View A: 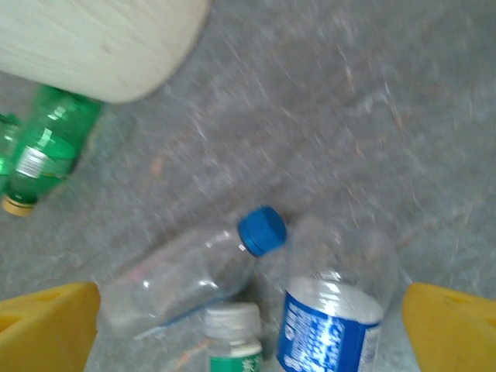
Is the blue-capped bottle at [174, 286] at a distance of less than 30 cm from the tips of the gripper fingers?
yes
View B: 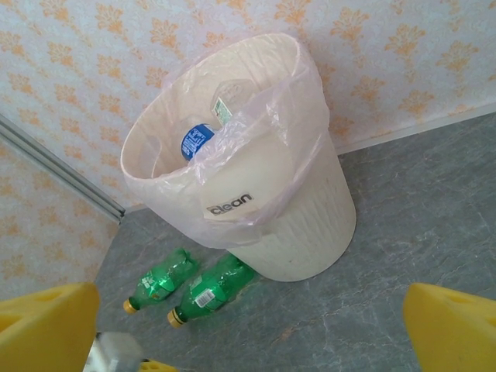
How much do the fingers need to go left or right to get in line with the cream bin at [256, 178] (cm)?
right by 0.4
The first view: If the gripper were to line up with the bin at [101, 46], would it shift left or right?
left
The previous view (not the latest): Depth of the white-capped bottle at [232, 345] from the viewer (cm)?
20.6
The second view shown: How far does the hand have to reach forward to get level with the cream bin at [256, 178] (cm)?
20.2
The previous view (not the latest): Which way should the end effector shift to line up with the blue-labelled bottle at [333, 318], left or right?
right
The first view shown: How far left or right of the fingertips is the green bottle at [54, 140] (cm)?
left by 21.3
